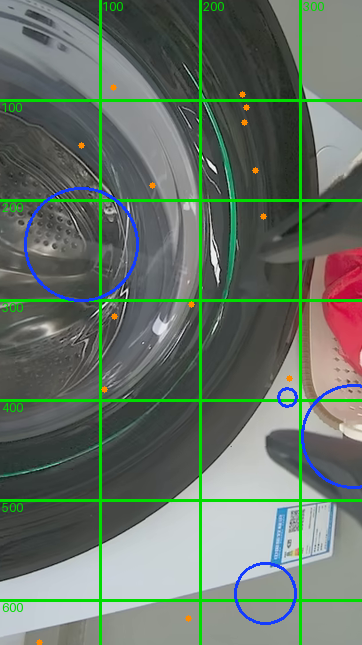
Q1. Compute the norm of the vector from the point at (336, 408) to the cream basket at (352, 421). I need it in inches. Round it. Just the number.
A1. 1

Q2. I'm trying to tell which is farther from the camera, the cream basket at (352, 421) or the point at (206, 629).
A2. point at (206, 629)

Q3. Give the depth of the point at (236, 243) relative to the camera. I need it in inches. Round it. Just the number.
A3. 15

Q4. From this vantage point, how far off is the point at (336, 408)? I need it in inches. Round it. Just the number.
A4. 17

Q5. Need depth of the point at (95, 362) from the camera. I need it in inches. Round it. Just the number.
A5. 14

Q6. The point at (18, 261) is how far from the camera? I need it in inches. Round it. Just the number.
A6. 13

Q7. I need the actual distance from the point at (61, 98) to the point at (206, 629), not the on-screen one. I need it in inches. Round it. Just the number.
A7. 30

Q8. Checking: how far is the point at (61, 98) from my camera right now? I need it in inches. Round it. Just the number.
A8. 14

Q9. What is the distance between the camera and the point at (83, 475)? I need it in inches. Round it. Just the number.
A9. 13

